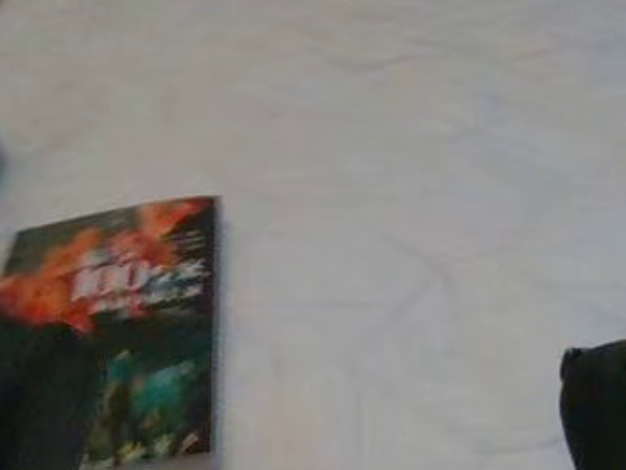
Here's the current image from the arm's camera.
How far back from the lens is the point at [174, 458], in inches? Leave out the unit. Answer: 12.8
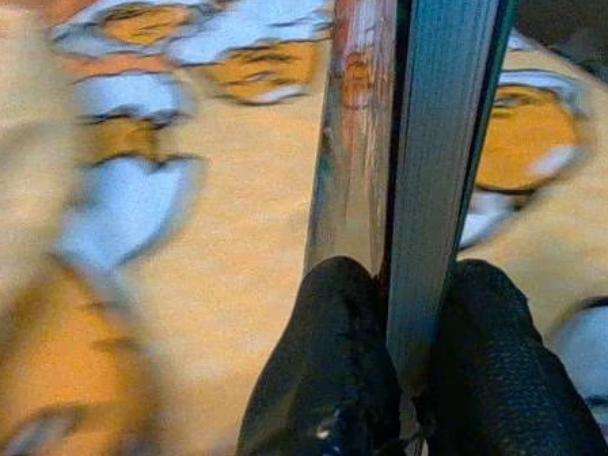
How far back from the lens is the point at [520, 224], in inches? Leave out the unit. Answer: 13.0
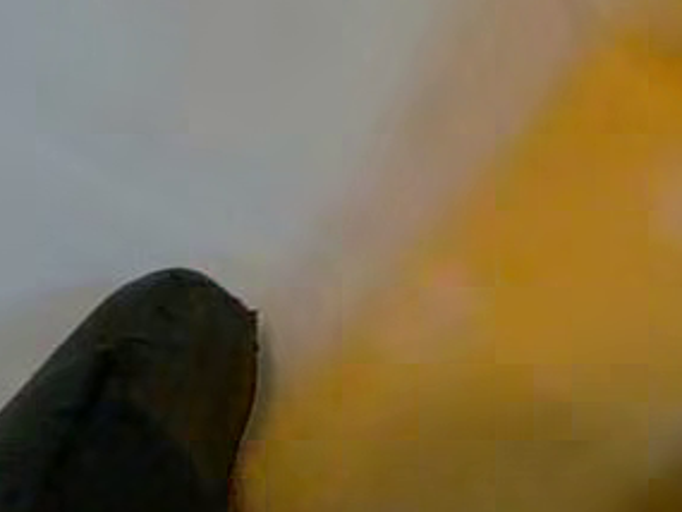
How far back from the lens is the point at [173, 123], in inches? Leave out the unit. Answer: 4.5
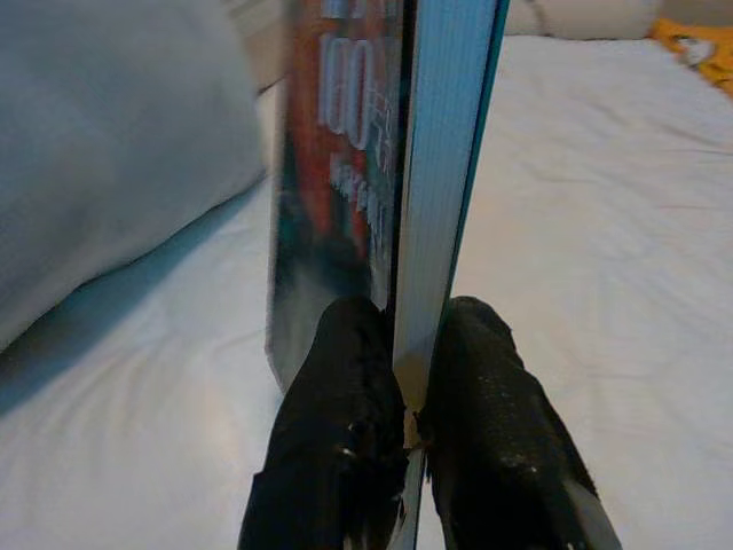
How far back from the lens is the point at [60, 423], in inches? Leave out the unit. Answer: 11.1
